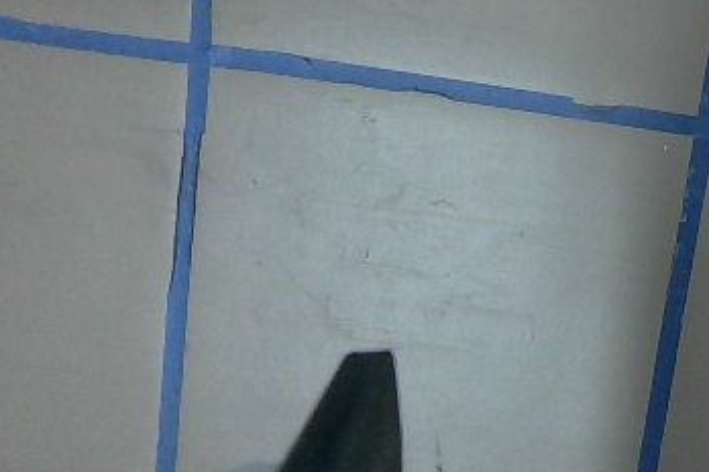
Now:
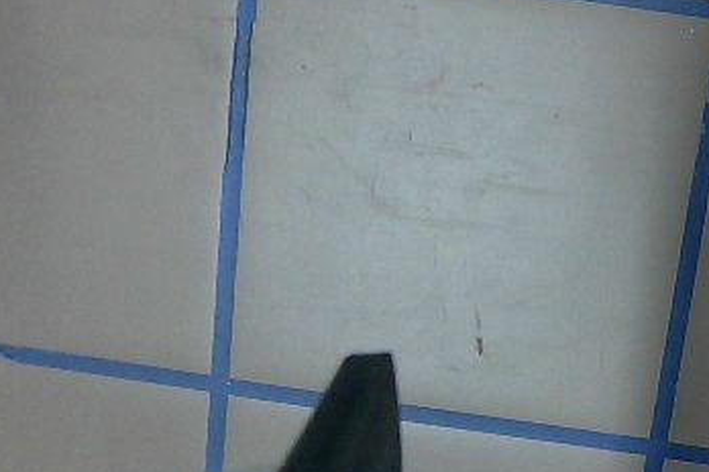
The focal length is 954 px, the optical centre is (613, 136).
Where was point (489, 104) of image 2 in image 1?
[451, 222]
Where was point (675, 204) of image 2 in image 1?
[647, 327]
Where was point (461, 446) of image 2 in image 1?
out of view
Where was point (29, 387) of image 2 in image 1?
out of view
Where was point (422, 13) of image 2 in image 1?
[381, 126]
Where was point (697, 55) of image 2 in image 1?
[671, 173]
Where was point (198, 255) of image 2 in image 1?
[141, 377]
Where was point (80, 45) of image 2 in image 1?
[17, 157]
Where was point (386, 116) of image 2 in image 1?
[341, 234]
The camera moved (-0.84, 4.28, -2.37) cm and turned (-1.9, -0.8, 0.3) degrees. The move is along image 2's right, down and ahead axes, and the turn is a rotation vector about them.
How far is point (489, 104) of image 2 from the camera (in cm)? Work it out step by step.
In image 1: (451, 222)
Lens distortion: small
Corrected for the turn = (451, 222) rotated by (1.9, 0.8, -0.3) degrees = (465, 191)
Parallax in y = 191 - 104 = 87 px
Pixels from centre = 191 - 136 = 55 px
Depth = (focal length * move down - pixels from centre * move ahead) / parallax = (954 * 4.28 - 55 * (-2.37)) / 87 = (4083.12 - (-130.35)) / 87 = 4213.47 / 87 = 48.4 cm
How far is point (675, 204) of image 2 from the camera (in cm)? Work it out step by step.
In image 1: (647, 327)
Lens distortion: small
Corrected for the turn = (647, 327) rotated by (1.9, 0.8, -0.3) degrees = (661, 294)
Parallax in y = 294 - 204 = 90 px
Pixels from centre = 294 - 136 = 158 px
Depth = (focal length * move down - pixels from centre * move ahead) / parallax = (954 * 4.28 - 158 * (-2.37)) / 90 = (4083.12 - (-374.46)) / 90 = 4457.58 / 90 = 49.5 cm
